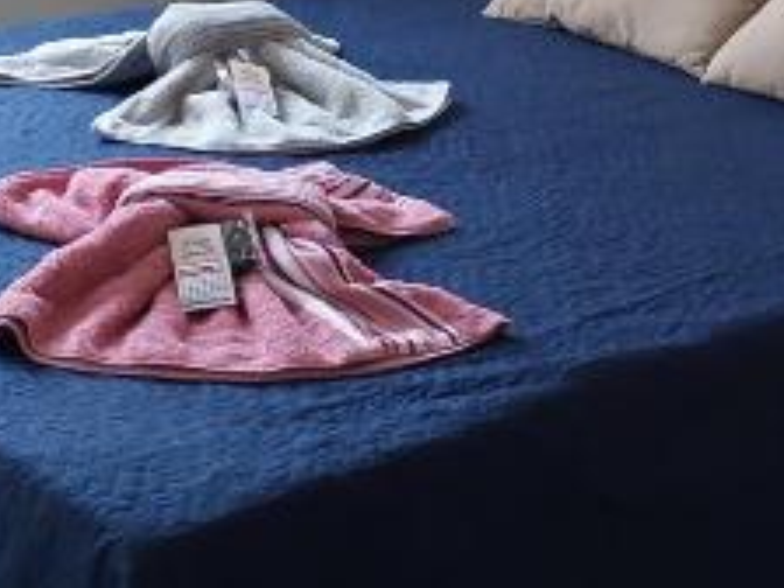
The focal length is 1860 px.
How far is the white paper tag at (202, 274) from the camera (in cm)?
177.4
